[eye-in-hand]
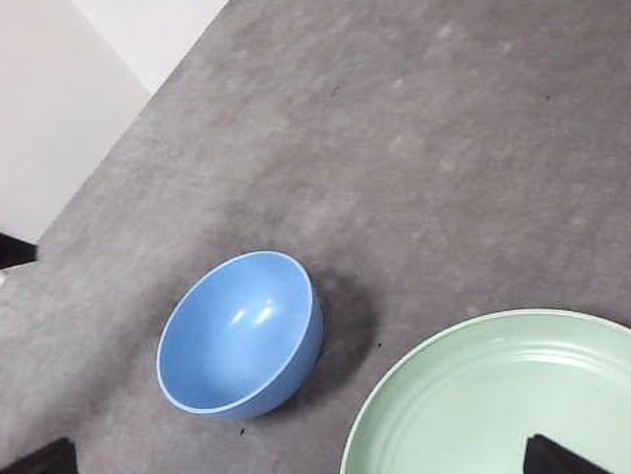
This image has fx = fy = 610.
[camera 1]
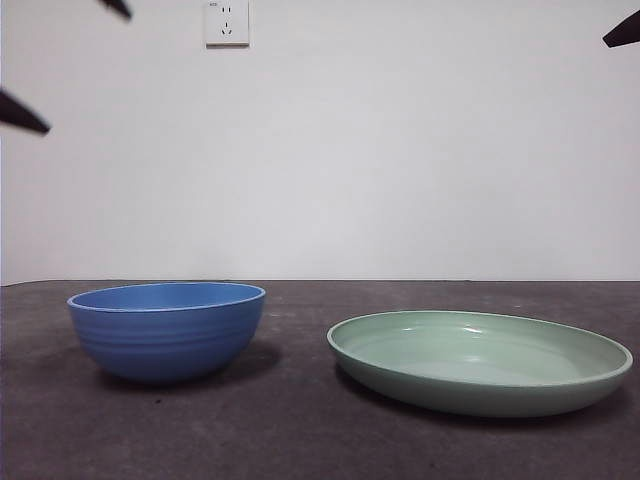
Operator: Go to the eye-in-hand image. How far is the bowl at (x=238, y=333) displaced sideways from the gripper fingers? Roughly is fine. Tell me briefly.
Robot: I'd say 5 centimeters left.
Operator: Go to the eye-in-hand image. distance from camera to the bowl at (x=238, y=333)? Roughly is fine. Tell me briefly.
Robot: 50 centimeters, roughly.
